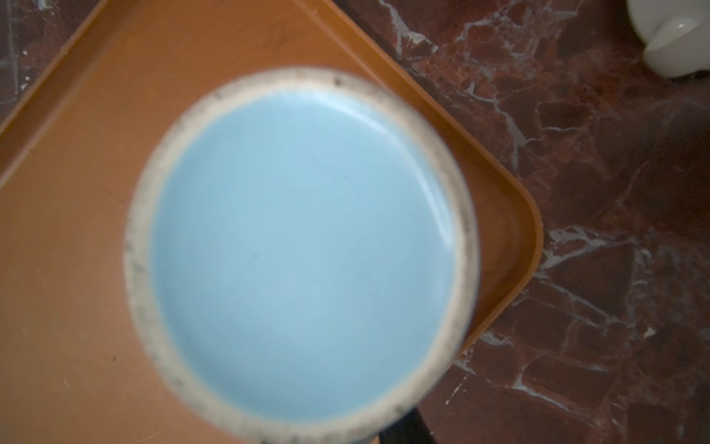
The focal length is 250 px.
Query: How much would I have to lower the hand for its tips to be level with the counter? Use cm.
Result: 5.4 cm
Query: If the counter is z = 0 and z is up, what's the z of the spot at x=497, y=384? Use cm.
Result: 0.0 cm
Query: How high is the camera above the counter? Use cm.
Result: 14.8 cm
